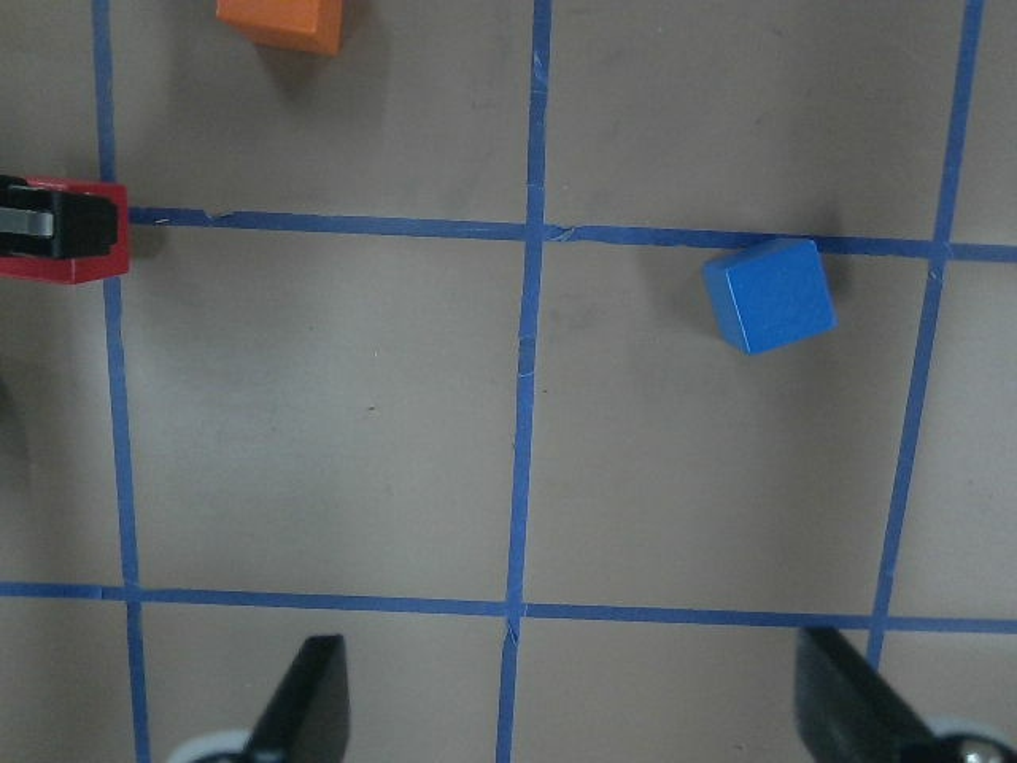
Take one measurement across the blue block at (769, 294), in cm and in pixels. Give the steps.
True size ≈ 6.3 cm
Endpoints: (713, 314), (826, 276)
Size in pixels = √((826 - 713)² + (314 - 276)²) = 119 px
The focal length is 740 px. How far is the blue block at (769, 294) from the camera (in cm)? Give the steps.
Depth = focal length × true size / size in pixels = 740 × 6.3 / 119 = 39.2 cm
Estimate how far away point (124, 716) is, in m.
0.490
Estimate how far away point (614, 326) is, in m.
0.438
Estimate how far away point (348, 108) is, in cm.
41.3
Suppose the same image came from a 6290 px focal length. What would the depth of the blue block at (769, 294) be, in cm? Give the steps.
Depth = focal length × true size / size in pixels = 6290 × 6.3 / 119 = 333.0 cm
